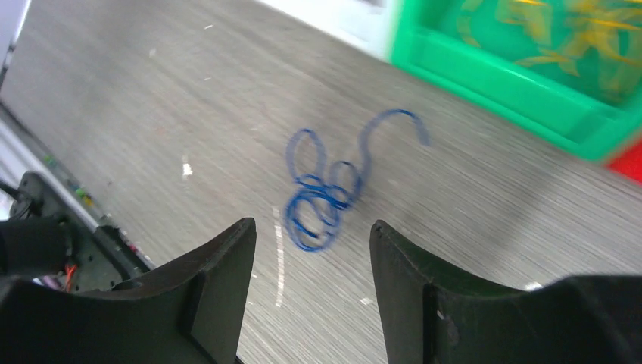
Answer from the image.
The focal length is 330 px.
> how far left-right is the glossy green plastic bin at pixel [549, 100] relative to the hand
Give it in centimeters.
right: 11.3 centimetres
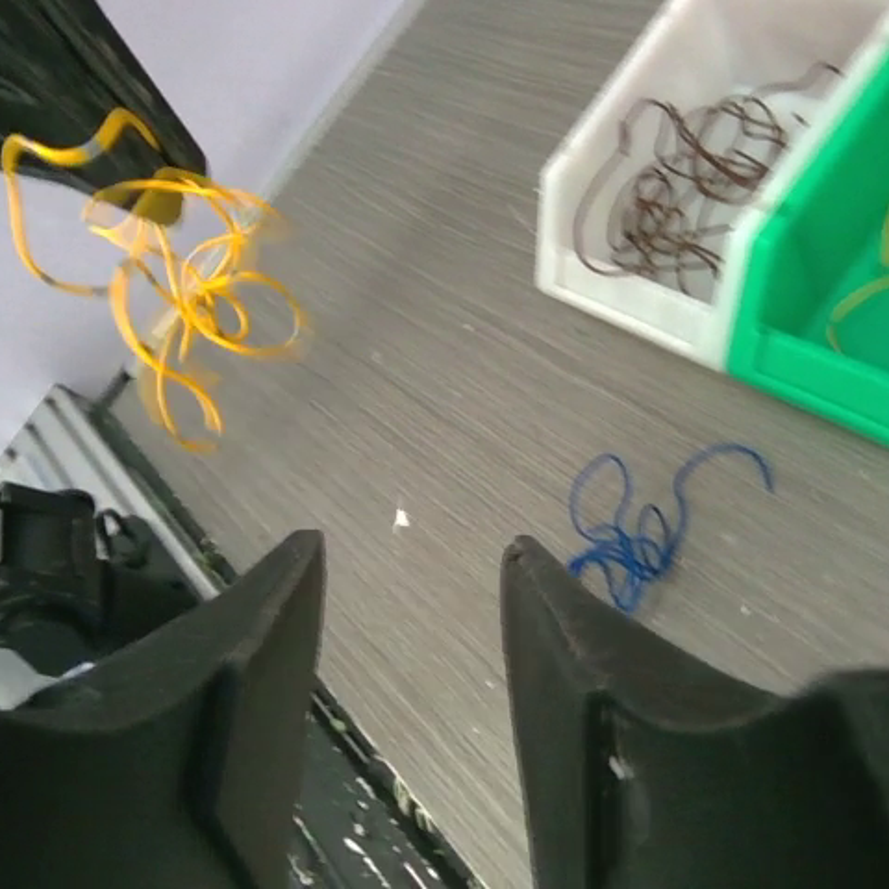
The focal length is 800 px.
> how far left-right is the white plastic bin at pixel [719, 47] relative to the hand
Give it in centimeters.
right: 16.5 centimetres
